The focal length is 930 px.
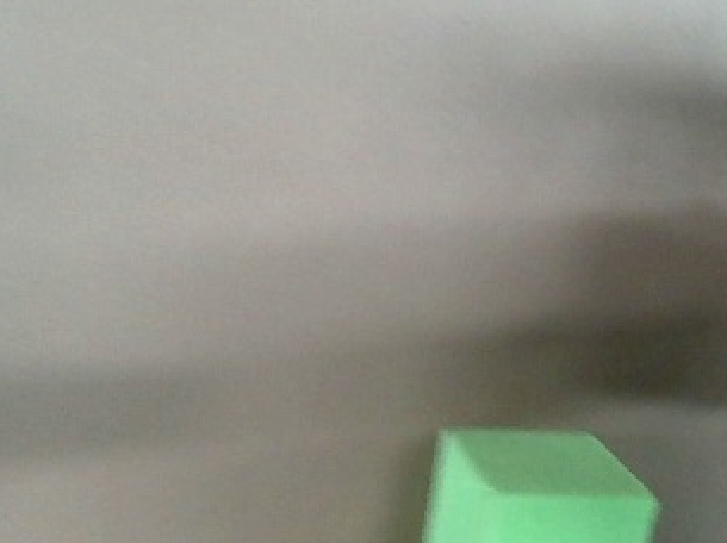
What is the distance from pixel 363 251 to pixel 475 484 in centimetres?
8.9

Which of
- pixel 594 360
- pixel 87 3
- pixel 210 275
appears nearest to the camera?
pixel 87 3

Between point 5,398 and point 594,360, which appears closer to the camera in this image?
point 5,398

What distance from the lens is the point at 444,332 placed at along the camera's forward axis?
1.103ft

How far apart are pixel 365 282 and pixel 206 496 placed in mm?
98

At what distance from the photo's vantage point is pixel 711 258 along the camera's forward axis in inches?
13.57

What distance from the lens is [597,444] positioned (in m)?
0.333

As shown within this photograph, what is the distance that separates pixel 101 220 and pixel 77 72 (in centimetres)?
4.8

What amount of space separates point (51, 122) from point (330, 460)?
0.152 meters

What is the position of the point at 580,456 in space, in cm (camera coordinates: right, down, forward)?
(7.6, 6.5, 31.9)

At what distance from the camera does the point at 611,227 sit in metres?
0.336

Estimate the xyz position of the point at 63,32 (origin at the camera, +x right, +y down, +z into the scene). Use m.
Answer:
(-0.094, -0.075, 0.296)

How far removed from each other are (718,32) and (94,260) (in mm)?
232

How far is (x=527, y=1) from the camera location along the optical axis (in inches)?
12.37

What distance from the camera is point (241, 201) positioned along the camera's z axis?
316mm

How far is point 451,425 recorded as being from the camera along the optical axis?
1.132 feet

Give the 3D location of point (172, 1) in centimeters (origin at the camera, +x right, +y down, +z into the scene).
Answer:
(-6.1, -8.6, 29.9)

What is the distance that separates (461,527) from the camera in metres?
0.305

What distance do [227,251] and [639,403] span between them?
16.8 centimetres

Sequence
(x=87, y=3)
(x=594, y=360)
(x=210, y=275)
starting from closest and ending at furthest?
(x=87, y=3), (x=210, y=275), (x=594, y=360)

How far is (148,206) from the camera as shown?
0.312 m

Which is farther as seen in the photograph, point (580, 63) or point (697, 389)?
point (697, 389)

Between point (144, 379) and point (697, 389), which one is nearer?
point (144, 379)
